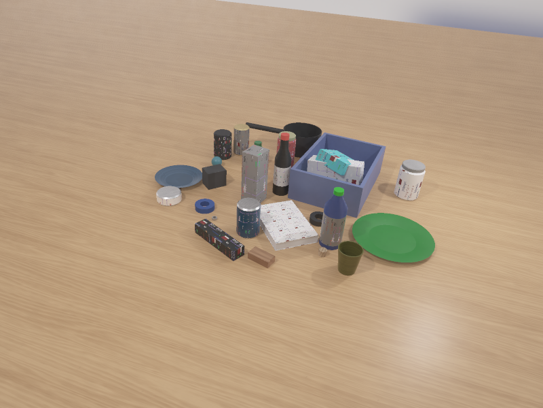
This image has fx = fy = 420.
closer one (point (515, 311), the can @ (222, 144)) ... point (515, 311)
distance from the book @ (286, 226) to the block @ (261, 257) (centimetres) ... 17
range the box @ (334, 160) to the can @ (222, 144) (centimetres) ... 49
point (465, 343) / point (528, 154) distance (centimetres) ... 137
